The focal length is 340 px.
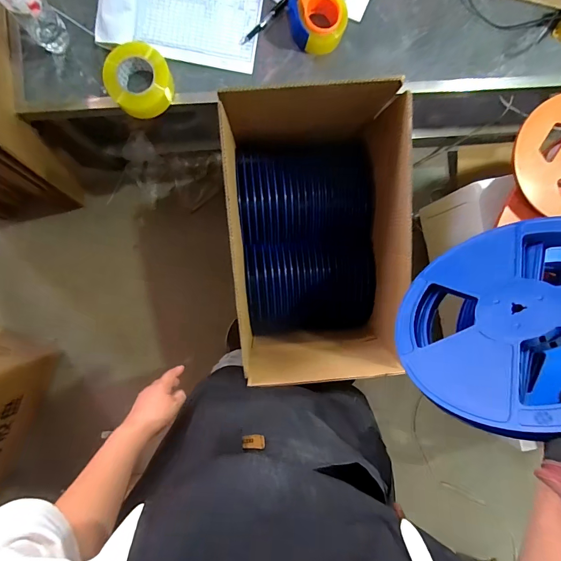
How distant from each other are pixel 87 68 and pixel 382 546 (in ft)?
3.47

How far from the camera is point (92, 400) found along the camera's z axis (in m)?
1.24

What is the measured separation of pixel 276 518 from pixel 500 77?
104.1 cm

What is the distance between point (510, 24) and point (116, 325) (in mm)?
1445

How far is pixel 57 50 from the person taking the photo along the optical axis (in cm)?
78.0

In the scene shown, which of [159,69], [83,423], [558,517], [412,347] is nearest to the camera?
[558,517]

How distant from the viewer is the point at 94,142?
102.8cm

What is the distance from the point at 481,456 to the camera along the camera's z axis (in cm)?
124.5

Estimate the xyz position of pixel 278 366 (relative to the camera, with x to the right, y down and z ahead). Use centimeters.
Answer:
(-0.4, 20.3, 79.5)

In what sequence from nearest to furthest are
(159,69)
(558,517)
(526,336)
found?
(558,517)
(526,336)
(159,69)

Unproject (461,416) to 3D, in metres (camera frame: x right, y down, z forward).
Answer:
(0.216, 0.164, 0.406)

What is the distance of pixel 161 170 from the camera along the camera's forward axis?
3.959 feet

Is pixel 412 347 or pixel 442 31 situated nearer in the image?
pixel 412 347

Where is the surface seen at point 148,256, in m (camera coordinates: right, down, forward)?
(-0.495, -0.085, 1.277)

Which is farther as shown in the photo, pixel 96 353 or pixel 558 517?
pixel 96 353

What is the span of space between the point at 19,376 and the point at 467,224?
134.6cm

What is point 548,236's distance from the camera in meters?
0.50

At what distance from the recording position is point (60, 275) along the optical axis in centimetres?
126.4

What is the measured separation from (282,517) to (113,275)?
1.20m

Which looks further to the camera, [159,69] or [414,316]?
[159,69]

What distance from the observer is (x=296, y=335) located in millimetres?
923

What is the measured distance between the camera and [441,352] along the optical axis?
1.568 feet
